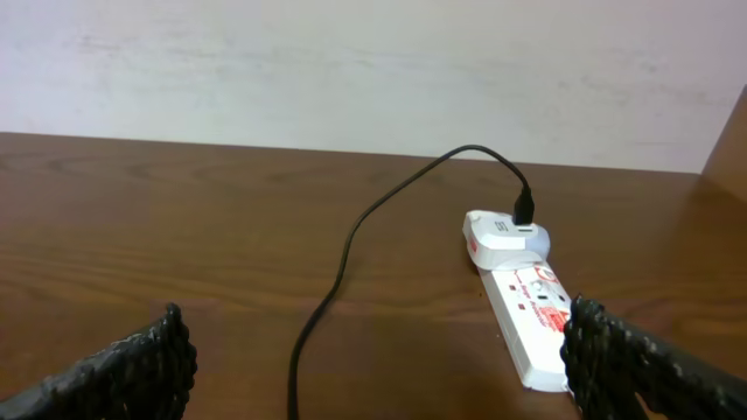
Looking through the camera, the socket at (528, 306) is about 0.30 m away.
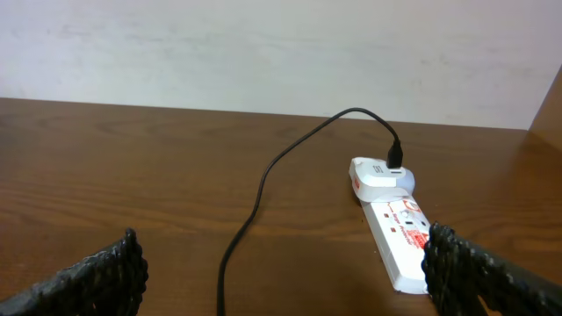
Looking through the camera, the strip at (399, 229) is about 0.30 m away.
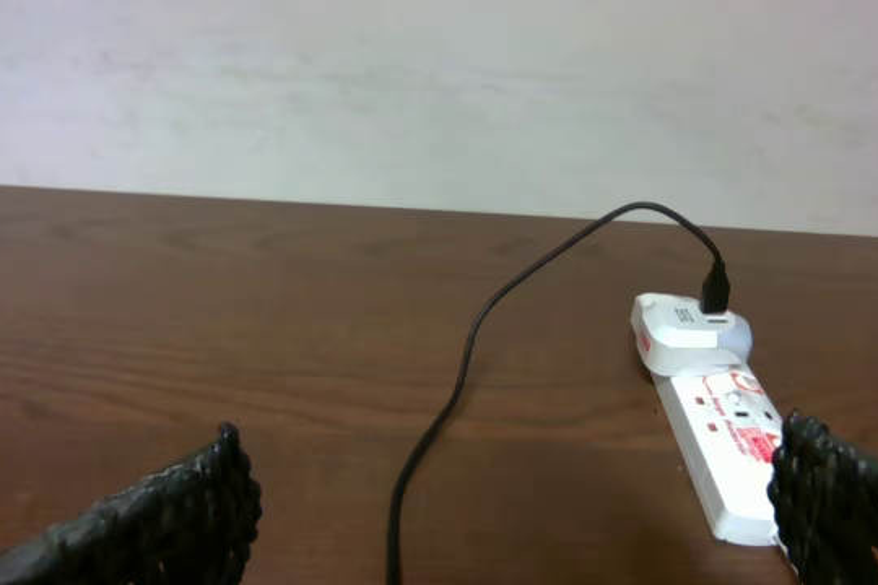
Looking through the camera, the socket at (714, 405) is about 0.31 m away.
